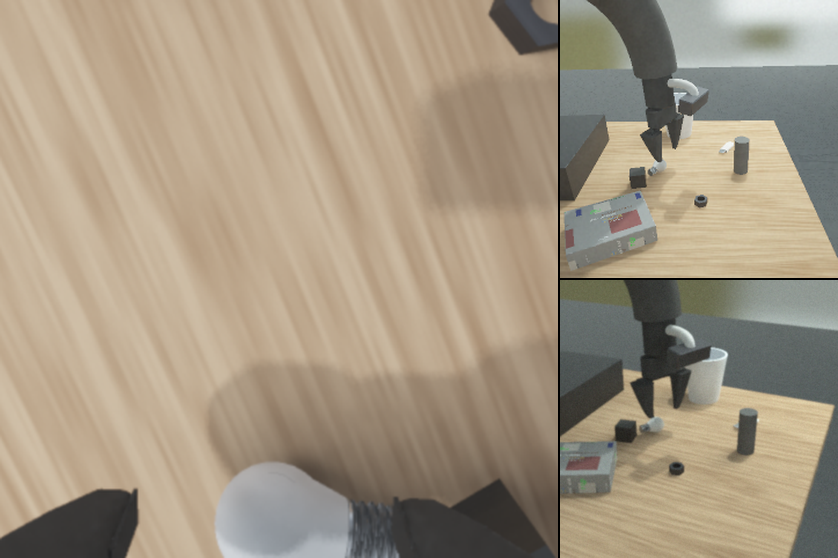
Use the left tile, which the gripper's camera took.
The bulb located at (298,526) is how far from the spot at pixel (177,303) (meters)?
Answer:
0.056 m.
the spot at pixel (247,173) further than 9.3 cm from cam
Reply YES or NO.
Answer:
YES.
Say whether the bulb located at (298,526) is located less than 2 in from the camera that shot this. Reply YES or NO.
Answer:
NO.
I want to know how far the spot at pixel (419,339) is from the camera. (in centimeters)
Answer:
14.5 cm.
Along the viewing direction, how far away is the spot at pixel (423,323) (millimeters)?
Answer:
144 mm.
